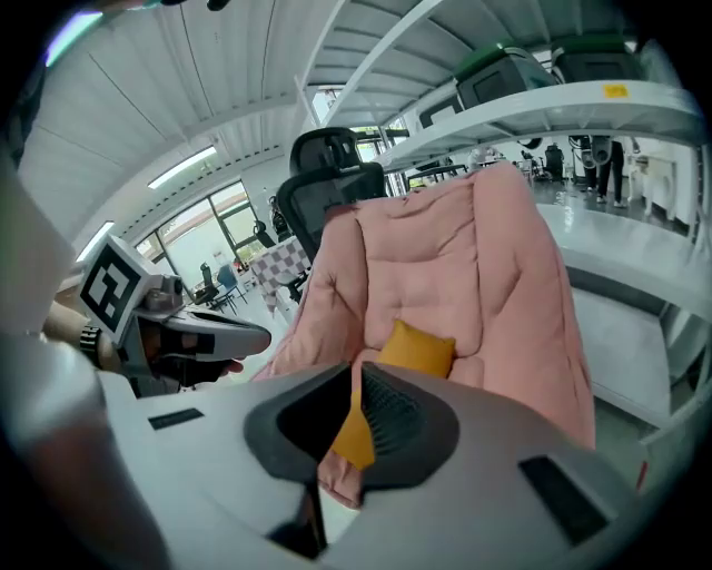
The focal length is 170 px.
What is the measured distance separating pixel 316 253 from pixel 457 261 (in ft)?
1.534

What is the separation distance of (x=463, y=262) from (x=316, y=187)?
20.36 inches

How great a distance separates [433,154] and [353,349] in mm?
1196

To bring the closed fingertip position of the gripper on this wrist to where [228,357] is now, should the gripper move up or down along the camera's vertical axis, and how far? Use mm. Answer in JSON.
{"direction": "down", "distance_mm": 21}

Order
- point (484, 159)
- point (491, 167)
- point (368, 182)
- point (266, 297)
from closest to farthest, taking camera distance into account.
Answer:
1. point (491, 167)
2. point (368, 182)
3. point (266, 297)
4. point (484, 159)

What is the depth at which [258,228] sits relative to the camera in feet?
6.310

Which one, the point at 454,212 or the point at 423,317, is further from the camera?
the point at 423,317

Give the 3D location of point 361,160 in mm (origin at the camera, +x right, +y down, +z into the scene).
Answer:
(13, -453, 551)

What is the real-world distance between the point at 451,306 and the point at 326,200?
53.9 cm

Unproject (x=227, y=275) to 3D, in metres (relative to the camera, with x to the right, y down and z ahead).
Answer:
(-2.286, -0.111, 2.532)

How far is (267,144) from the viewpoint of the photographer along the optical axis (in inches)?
111.33

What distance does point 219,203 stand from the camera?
10.065ft

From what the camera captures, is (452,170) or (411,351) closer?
(411,351)

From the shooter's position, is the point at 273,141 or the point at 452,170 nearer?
the point at 452,170

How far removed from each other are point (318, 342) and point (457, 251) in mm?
443

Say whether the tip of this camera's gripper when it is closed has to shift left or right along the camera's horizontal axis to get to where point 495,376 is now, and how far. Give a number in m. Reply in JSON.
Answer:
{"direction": "right", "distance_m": 0.256}

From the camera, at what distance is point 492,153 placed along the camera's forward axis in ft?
8.595

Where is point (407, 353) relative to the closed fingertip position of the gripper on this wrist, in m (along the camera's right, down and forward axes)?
(0.124, 0.114, 0.260)

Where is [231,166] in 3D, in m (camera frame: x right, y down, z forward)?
(-2.836, -2.609, 2.831)

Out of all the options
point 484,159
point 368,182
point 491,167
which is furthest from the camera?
point 484,159

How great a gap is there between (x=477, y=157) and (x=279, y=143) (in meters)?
4.616

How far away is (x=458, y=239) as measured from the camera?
0.412 metres

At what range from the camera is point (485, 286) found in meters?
0.351

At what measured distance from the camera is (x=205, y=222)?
2973 mm

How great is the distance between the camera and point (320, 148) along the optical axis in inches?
18.79

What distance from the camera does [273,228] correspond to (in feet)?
9.469

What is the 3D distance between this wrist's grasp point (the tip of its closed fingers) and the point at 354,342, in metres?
0.408
